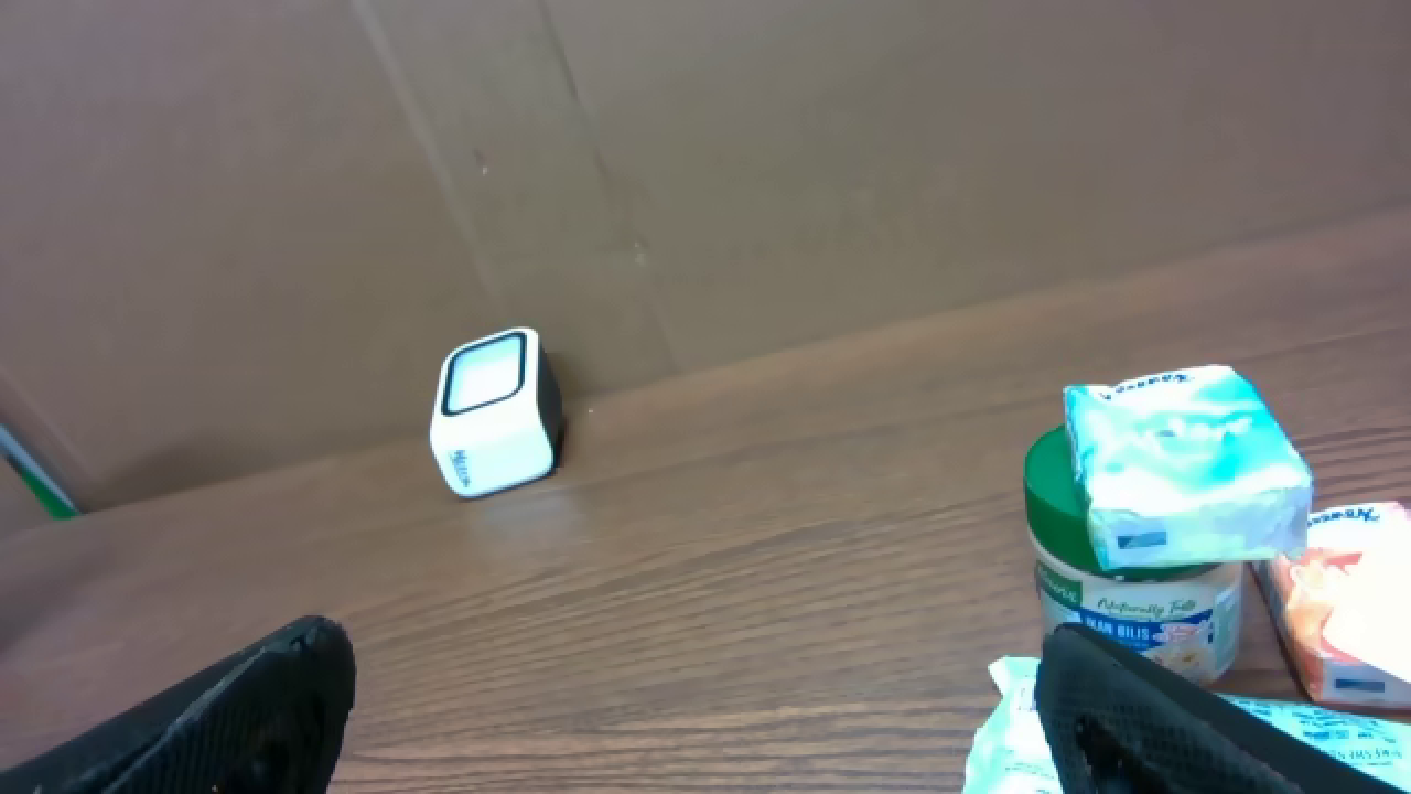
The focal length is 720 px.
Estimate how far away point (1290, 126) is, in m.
0.494
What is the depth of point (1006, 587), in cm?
32.0
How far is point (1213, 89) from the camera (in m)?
0.490
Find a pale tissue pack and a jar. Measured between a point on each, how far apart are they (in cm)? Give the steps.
Pale tissue pack: pixel (1187, 464), depth ≈ 19.9 cm
Jar: pixel (1162, 609), depth ≈ 21.6 cm
Gap in the image plane ≈ 4.6 cm
Depth gap = 21.6 − 19.9 = 1.7 cm
Total distance = √(gap in the image plane² + depth gap²) = √(4.6² + 1.7²) = 4.9 cm
